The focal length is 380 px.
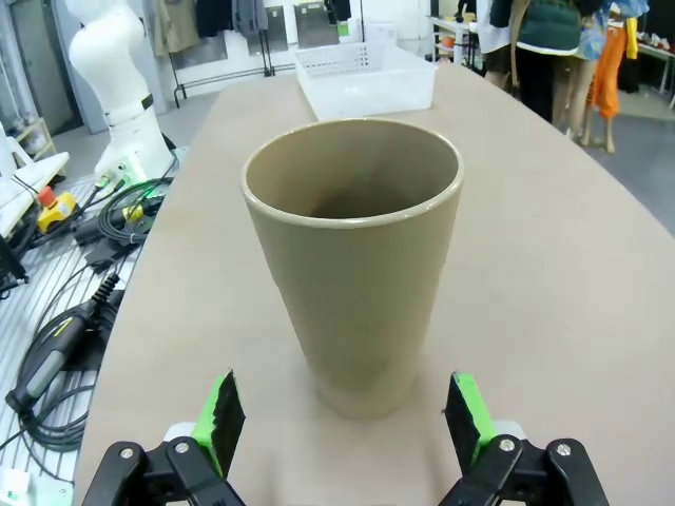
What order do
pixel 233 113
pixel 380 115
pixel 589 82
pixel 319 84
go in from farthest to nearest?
pixel 589 82, pixel 233 113, pixel 380 115, pixel 319 84

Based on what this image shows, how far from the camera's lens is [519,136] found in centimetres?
50.0

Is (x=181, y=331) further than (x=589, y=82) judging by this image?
No

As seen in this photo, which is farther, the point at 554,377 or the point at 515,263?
the point at 515,263

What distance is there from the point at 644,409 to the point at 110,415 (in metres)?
0.389

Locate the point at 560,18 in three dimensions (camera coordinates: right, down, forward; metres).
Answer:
(0.980, -1.093, 1.232)

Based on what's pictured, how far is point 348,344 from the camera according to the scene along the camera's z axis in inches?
6.41

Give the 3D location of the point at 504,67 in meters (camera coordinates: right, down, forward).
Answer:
(0.913, -1.090, 1.781)

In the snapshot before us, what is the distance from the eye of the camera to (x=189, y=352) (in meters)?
0.273

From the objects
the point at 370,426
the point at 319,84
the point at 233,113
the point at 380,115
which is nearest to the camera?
the point at 370,426

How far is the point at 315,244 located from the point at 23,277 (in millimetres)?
607

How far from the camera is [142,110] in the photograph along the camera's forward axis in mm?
671

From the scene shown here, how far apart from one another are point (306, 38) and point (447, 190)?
3.953 meters

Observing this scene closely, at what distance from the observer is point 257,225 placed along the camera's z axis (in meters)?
0.134

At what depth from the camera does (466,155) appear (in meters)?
0.463

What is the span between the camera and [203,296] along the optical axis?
31.6cm

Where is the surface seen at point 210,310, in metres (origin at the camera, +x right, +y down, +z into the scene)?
(-0.107, 0.037, 0.303)

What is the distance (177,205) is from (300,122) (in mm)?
253

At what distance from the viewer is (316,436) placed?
0.719ft

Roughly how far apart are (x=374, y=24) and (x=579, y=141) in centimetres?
229.1

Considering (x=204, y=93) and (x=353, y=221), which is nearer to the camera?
(x=353, y=221)

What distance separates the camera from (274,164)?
167 mm

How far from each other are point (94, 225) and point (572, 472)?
2.562 ft
